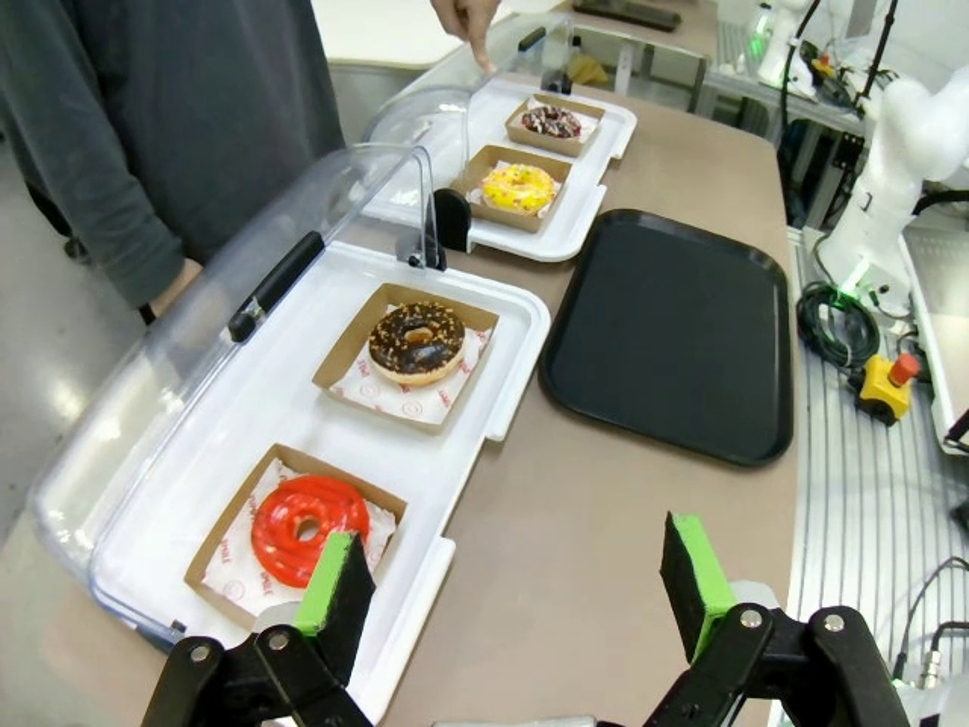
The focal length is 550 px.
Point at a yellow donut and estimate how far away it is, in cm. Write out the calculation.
Position in the image: (517, 188)
Edge pixels: (484, 181), (553, 195)
Size in pixels = √((553 - 484)² + (195 - 181)²) = 70 px
Real size ≈ 9.2 cm
Distance = focal length × real size / size in pixels = 550 × 9.2 / 70 = 72.3 cm
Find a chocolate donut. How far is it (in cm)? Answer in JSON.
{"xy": [547, 120], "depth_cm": 79.1}
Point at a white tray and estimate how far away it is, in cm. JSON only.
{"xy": [261, 402], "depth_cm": 49.7}
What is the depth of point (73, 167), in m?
0.387
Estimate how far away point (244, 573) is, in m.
0.390
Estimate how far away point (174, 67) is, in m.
0.441
